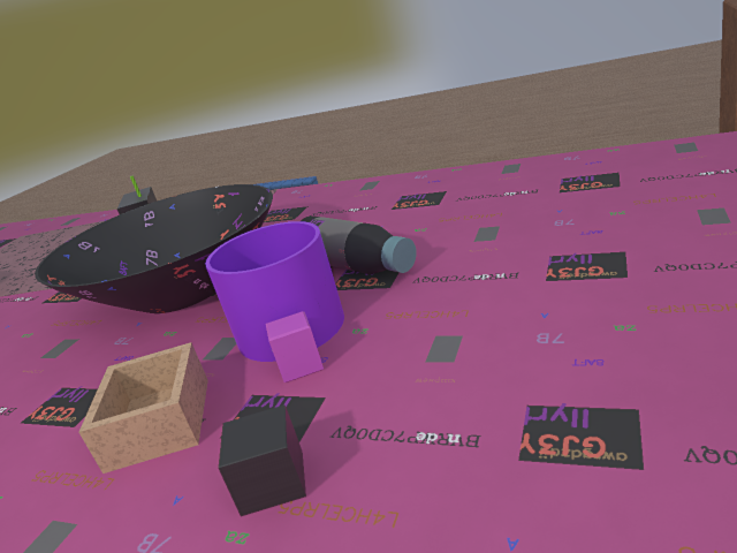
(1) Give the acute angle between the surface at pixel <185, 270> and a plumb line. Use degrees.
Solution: 41
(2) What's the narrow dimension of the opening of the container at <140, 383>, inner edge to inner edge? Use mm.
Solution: 49
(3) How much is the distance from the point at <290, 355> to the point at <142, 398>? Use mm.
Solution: 118
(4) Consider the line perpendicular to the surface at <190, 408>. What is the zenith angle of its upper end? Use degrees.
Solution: 90
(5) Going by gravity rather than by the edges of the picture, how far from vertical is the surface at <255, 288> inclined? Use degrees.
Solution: 0
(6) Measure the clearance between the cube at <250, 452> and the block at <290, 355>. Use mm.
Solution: 74
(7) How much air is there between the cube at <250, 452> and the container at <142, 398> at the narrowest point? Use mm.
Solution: 46
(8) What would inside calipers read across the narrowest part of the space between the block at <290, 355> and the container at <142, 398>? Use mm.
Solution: 55
